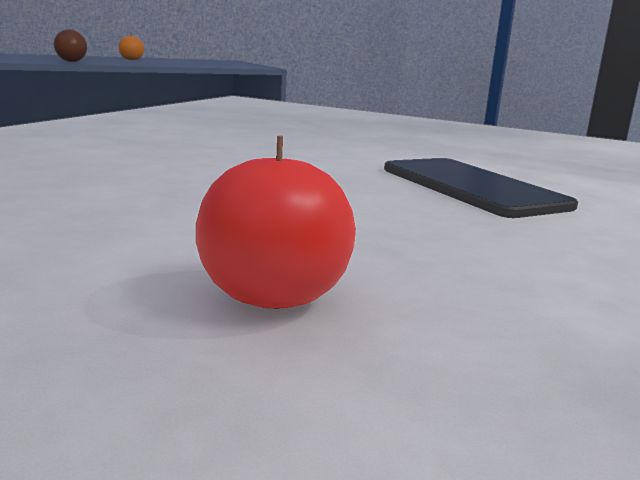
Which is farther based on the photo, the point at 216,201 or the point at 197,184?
the point at 197,184

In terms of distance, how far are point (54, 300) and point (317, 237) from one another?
116 millimetres

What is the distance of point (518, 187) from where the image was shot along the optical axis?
48.2cm

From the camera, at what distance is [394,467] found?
0.577 ft

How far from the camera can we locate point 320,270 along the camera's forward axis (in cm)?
24.5

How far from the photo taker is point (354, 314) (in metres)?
0.269

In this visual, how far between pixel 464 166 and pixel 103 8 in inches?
80.74

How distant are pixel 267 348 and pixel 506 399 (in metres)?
0.087

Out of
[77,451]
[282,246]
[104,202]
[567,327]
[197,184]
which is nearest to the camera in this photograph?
[77,451]

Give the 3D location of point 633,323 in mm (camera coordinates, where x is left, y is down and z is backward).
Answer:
(-139, 37, -278)

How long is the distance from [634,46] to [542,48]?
1.459 metres

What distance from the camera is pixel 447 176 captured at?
1.652 ft

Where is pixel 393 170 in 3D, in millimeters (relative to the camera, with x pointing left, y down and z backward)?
(-63, -59, -533)

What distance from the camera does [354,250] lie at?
346 mm

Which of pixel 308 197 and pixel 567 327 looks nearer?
pixel 308 197

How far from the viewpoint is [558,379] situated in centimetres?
22.7

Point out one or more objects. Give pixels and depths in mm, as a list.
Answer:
- phone [482, 187]: 474 mm

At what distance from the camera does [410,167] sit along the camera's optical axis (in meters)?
0.528
